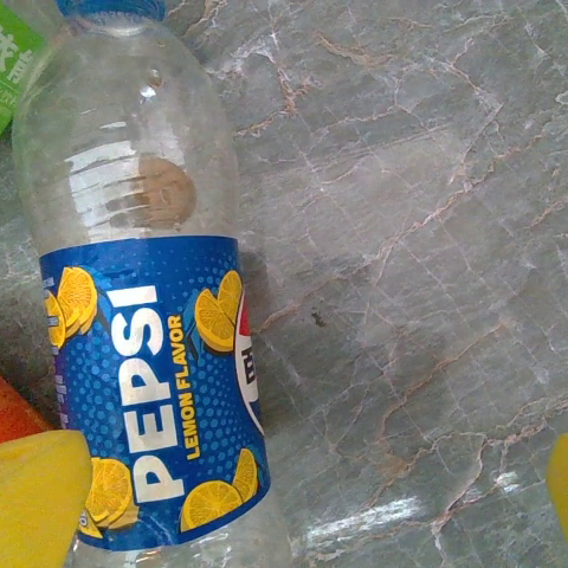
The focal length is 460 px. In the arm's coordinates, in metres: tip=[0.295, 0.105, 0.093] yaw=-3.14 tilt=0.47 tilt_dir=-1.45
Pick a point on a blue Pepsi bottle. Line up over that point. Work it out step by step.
Blue Pepsi bottle: pixel (148, 391)
Spot straight below the gripper: (332, 378)
Gap right in the image ≈ -0.044 m
Gap up in the image ≈ 0.007 m, after correcting for the viewing angle (in raw pixels, the point is below the landing spot)
Image right, in the arm's axes = (cos(yaw), sin(yaw)) = (cos(-3.14), sin(-3.14)) = (-1.000, -0.002)
Image up, in the arm's axes = (-sin(yaw), cos(yaw)) = (0.002, -1.000)
Move = gap right · image right + gap up · image up = -0.044 · (-1.000, -0.002) + 0.007 · (0.002, -1.000) = (0.044, -0.007) m
Goal = tip + move = (0.295, 0.105) + (0.044, -0.007) = (0.339, 0.098) m
Distance to move = √(0.044² + (-0.007)²) = 0.045 m
Lined up before the move (within 0.02 m)? 0.045 ≥ 0.02, so no
